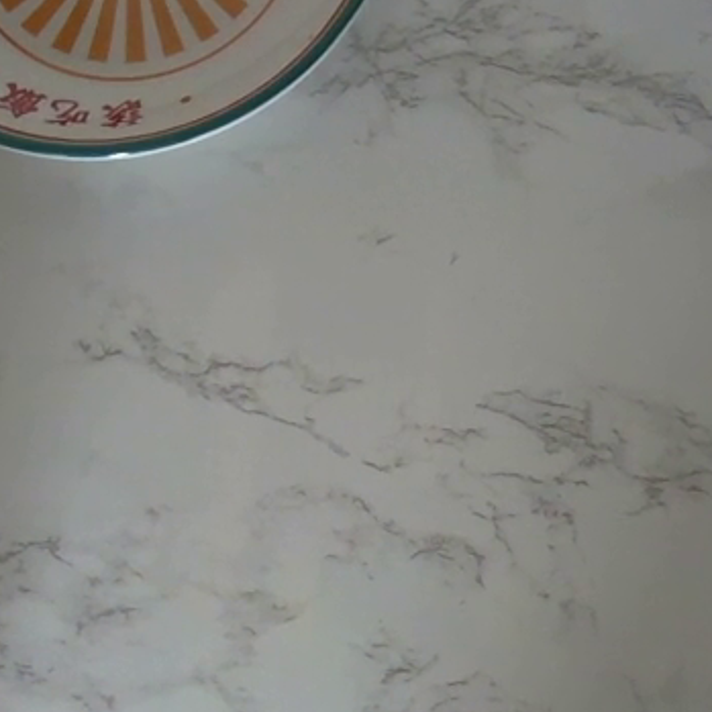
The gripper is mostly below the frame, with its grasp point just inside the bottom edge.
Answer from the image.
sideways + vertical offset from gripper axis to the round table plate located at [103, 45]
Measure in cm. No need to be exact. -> left 10 centimetres, up 6 centimetres
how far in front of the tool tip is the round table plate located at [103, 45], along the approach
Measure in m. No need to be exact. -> 0.24 metres
